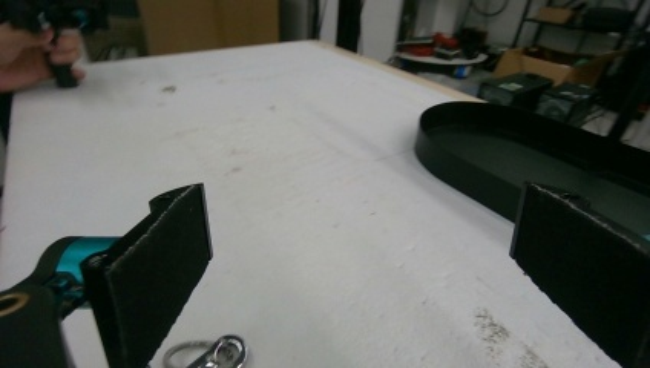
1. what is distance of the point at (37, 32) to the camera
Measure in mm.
It's about 367 millimetres away.
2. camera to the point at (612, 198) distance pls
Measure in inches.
11.2 inches from the camera.
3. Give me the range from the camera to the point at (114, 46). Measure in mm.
Looks like 2006 millimetres.
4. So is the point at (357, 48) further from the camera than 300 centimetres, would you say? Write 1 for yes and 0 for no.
0
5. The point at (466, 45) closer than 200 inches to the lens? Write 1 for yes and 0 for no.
1
